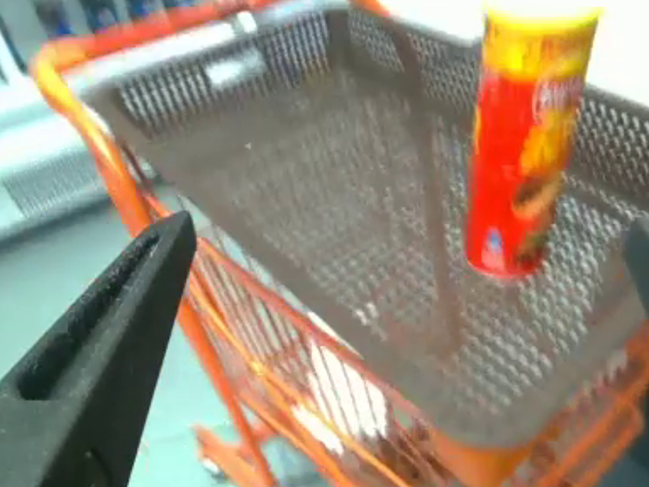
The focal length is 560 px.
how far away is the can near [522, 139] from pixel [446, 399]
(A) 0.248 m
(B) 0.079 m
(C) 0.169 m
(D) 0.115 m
C
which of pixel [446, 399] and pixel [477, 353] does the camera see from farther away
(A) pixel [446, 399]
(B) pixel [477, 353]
B
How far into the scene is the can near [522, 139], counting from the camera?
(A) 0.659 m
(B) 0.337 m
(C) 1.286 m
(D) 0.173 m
B
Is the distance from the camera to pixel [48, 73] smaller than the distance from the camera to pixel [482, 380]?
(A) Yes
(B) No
B
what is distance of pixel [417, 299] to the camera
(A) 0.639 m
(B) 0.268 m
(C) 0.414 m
C
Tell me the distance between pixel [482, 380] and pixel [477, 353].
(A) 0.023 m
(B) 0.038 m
A
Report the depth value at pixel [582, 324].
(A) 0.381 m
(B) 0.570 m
A
